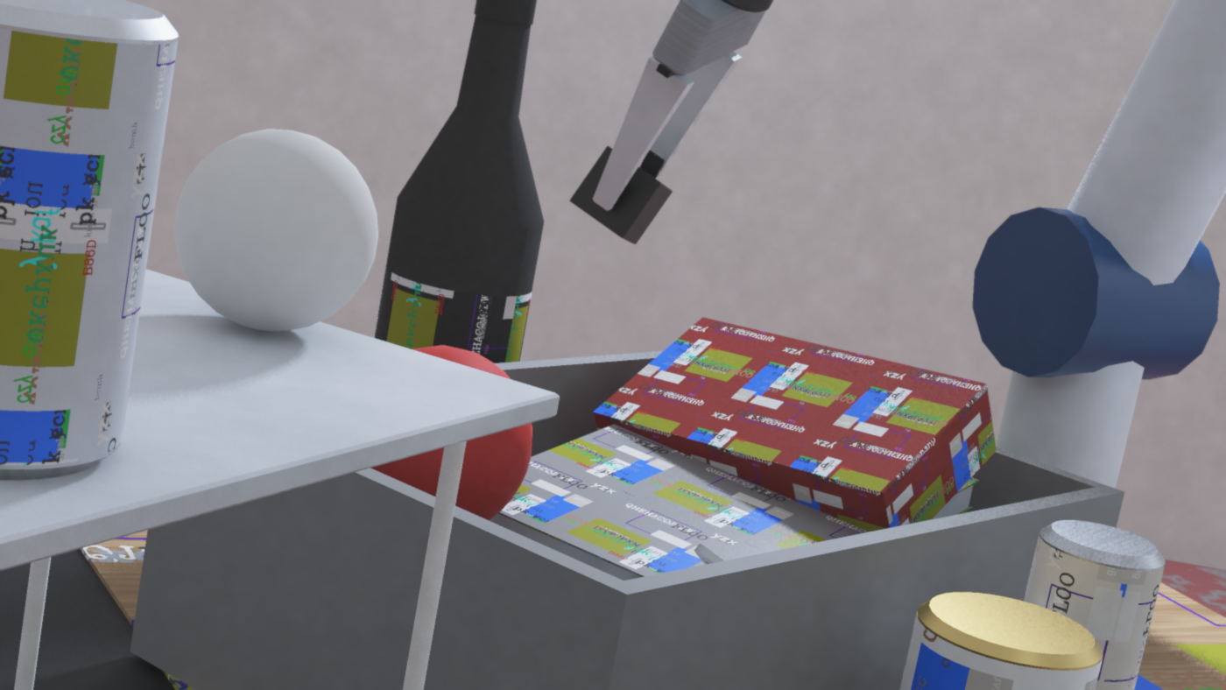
The distance from the camera to pixel (x=708, y=111) exceeds that to the ball at (x=276, y=230) by 3.11 metres.
From the viewpoint of this photo, the block at (x=629, y=203) is 1.59 metres away.
Pixel (x=1096, y=338) is farther from the camera than pixel (x=278, y=186) by 0.52 metres.
